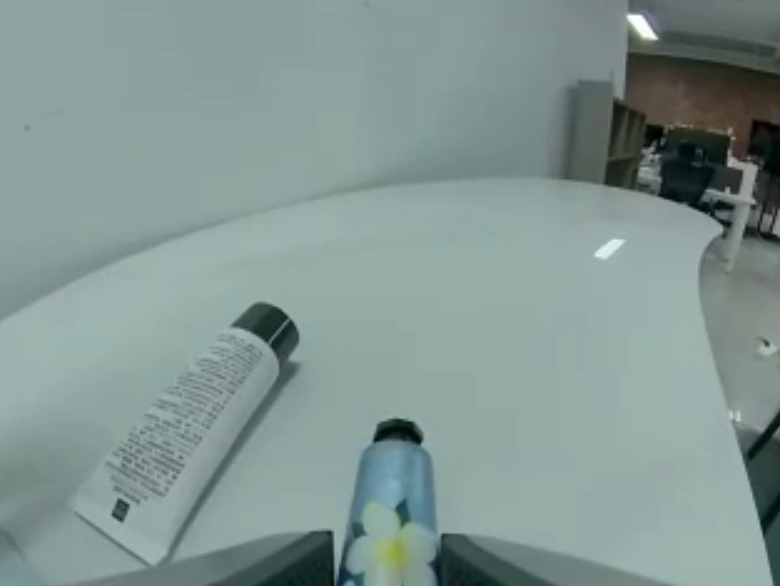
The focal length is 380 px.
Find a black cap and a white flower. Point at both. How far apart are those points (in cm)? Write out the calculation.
Black cap: pixel (272, 325), depth ≈ 18.0 cm
White flower: pixel (392, 554), depth ≈ 10.0 cm
Gap across the image ≈ 9.1 cm
Depth gap = 18.0 - 10.0 = 8.0 cm
Total distance = √(gap across the image² + depth gap²) = √(9.1² + 8.0²) = 12.1 cm
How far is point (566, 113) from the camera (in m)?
1.143
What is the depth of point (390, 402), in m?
0.175
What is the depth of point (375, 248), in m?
0.360
